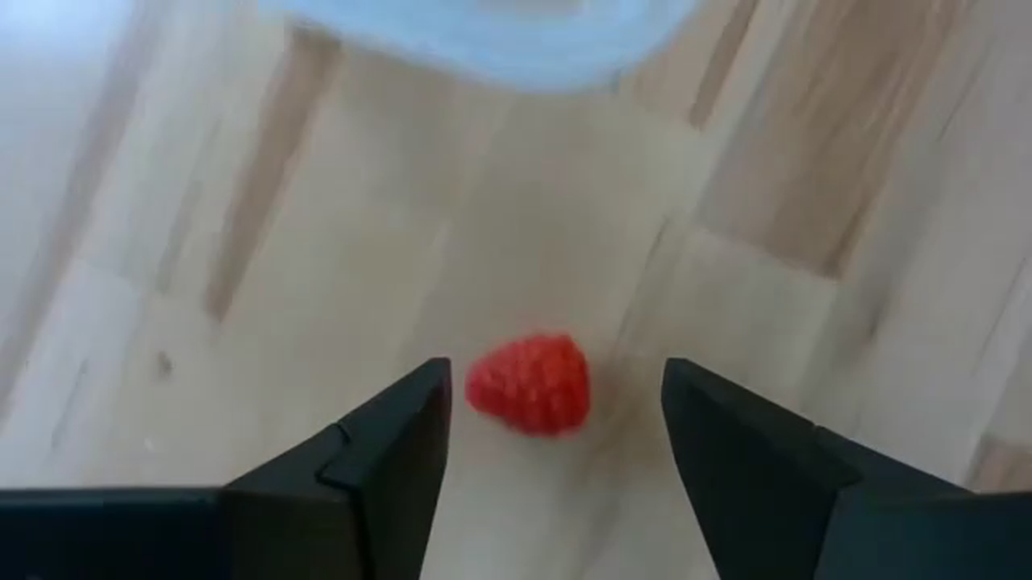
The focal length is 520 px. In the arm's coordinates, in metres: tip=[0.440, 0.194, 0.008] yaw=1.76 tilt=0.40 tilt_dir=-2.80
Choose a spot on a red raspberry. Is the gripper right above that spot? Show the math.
Red raspberry: pixel (528, 389)
Where the gripper would land: (567, 380)
Gap right in the picture ≈ -0.010 m
Gap up in the picture ≈ -0.002 m
Picture right, in the arm's axes = (cos(yaw), sin(yaw)) = (cos(1.76), sin(1.76)) = (-0.188, 0.982)
Picture up, in the arm's axes = (-sin(yaw), cos(yaw)) = (-0.982, -0.188)
Move = gap right × picture right + gap up × picture up = -0.010 × (-0.188, 0.982) + (-0.002) × (-0.982, -0.188) = (0.004, -0.009) m
Goal = tip + move = (0.440, 0.194) + (0.004, -0.009) = (0.444, 0.185) m
Distance to move = √(0.004² + (-0.009)²) = 0.010 m
Lined up (within 0.02 m)? 0.010 < 0.02, so yes
